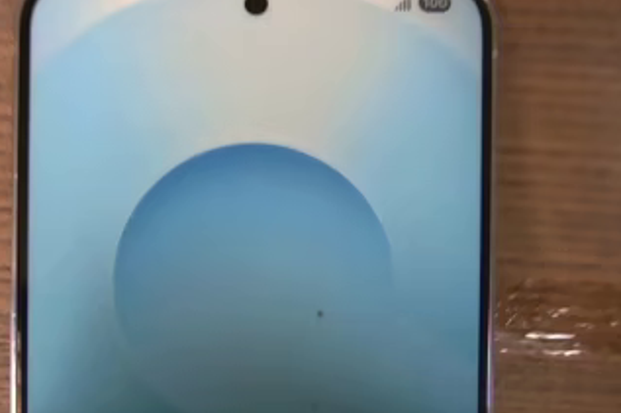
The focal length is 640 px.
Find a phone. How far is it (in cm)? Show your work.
Position in the image: (253, 361)
Edges: (16, 302), (488, 306)
Span in the image = sqrt((488 - 16)**2 + (306 - 302)**2) = 472 px
Real span ~ 6.9 cm
Distance = focal length * real span / span in the image = 640 * 6.9 / 472 = 9.4 cm
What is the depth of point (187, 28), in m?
0.09
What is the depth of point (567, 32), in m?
0.10
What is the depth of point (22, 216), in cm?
9.1
